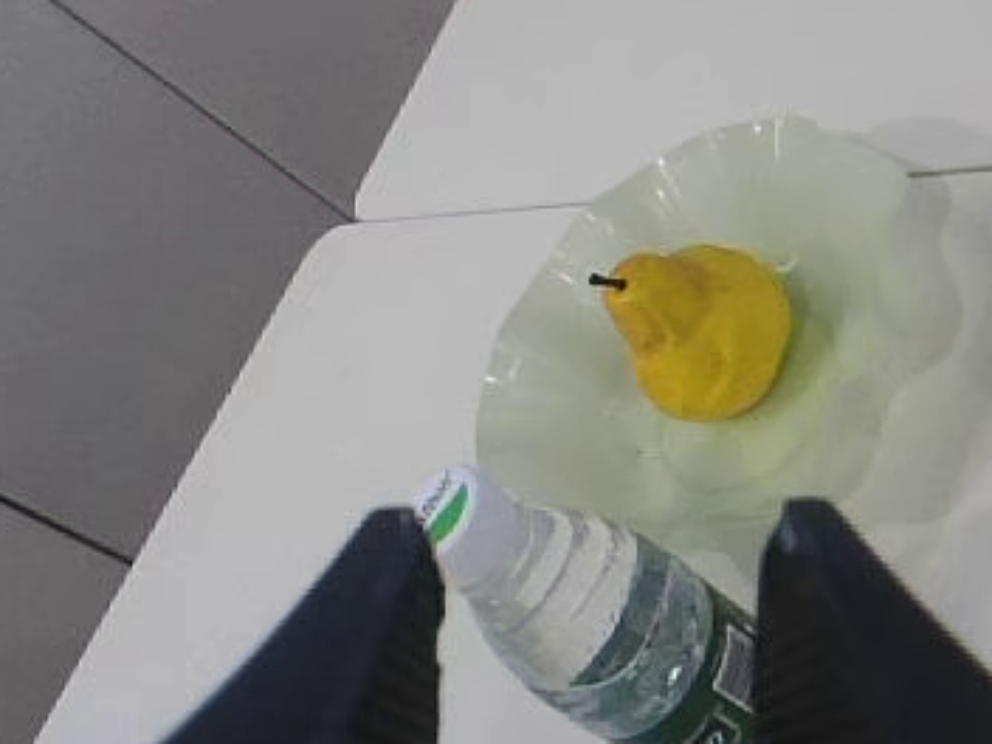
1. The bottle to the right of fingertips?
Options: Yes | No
Yes
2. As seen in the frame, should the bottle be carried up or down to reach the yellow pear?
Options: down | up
up
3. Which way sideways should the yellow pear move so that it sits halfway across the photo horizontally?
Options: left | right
left
